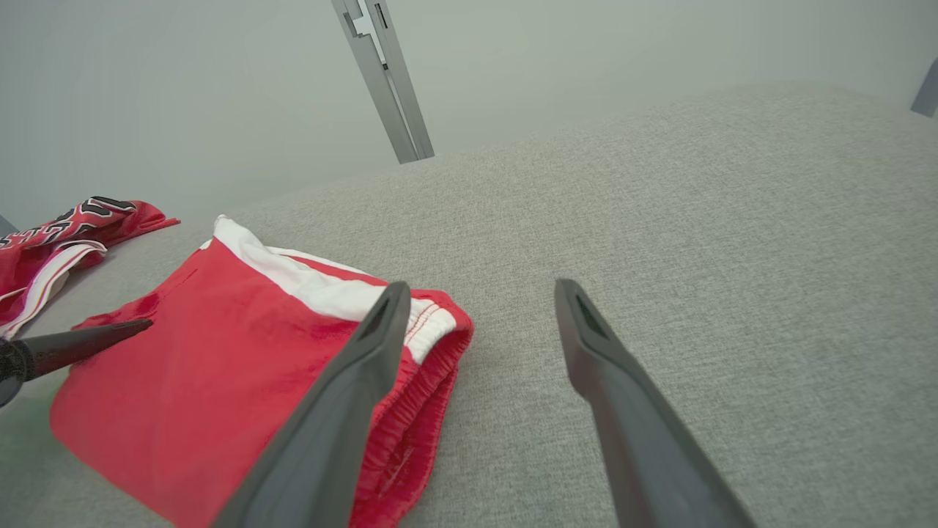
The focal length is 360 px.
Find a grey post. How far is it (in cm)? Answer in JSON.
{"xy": [384, 80], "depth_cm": 62.3}
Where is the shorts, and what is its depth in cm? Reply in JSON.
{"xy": [220, 353], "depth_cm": 20.9}
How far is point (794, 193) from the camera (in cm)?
22.6
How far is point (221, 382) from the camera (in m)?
0.192
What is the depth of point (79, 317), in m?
0.326
